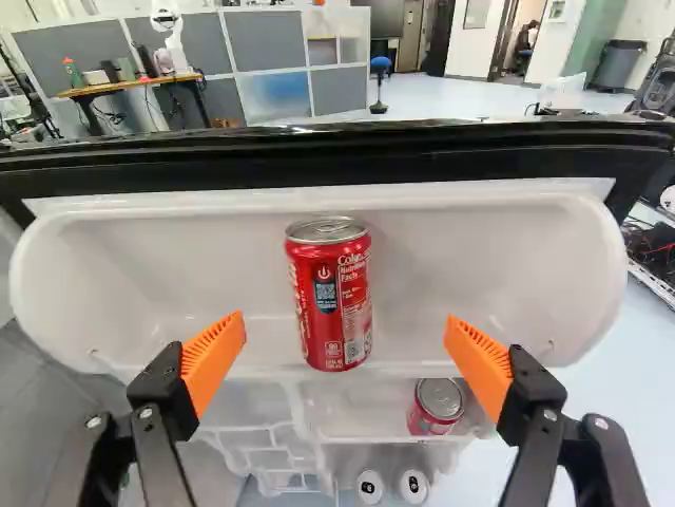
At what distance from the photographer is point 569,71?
4.69 meters

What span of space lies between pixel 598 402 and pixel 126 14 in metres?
4.04

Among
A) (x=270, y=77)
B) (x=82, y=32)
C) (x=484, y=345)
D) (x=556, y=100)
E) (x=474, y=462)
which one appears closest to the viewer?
(x=484, y=345)

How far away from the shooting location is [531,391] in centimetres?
11.2

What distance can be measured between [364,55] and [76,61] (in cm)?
306.5

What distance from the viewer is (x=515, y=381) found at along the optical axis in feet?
0.38

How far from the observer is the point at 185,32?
94.72 inches

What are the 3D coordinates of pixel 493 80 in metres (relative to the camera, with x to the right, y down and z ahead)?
(3.424, -4.353, 5.886)

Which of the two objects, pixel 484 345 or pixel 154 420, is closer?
pixel 154 420

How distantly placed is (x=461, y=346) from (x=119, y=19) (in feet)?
11.77

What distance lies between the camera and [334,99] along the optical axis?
3.48 m

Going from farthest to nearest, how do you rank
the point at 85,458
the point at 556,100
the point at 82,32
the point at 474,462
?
the point at 82,32
the point at 556,100
the point at 474,462
the point at 85,458

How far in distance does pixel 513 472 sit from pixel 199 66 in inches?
145.29

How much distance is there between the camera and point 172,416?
0.11 metres

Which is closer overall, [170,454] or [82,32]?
[170,454]

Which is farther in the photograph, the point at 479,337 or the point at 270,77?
the point at 270,77

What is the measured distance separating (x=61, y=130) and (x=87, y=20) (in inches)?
38.91

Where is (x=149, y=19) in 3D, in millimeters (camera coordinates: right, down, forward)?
(-1804, -2225, 2180)

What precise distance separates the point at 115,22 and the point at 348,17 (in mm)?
2418

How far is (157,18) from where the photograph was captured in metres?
1.76

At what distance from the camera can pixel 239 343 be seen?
0.557 ft

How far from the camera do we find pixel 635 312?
1020 mm

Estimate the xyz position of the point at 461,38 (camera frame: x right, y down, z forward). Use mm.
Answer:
(2732, -5464, 5973)
